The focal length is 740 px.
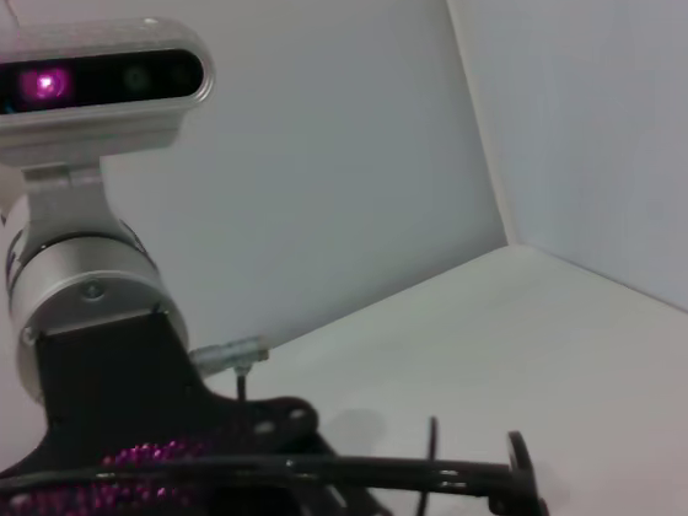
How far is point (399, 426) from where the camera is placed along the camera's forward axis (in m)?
0.571

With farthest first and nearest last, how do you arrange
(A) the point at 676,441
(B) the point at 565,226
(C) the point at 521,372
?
(B) the point at 565,226, (C) the point at 521,372, (A) the point at 676,441

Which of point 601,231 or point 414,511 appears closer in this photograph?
point 414,511

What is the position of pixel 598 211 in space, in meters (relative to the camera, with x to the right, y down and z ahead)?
(0.217, -0.039, 0.640)

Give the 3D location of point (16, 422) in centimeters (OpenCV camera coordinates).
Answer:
(-31.2, 15.6, 71.0)

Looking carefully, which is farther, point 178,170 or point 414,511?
point 178,170

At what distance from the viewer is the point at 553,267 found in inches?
28.74

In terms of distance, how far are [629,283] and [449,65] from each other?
0.263m

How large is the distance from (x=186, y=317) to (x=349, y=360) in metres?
0.167

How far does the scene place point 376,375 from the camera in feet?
2.134

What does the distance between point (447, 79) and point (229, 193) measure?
0.781 ft

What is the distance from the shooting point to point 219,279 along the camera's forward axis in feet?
2.368

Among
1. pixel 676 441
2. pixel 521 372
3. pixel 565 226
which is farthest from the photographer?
pixel 565 226

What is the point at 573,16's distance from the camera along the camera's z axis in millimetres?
551

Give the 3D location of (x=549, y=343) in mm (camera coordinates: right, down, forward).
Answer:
(170, 71, 615)

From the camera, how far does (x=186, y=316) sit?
0.722 m

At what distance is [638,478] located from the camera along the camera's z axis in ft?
1.485

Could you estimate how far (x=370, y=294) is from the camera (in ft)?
2.556

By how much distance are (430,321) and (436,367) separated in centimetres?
8.5

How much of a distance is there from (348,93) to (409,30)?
81mm

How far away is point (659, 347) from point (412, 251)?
0.915 feet

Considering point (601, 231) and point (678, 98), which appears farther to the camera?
point (601, 231)

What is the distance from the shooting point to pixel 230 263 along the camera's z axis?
0.720 m
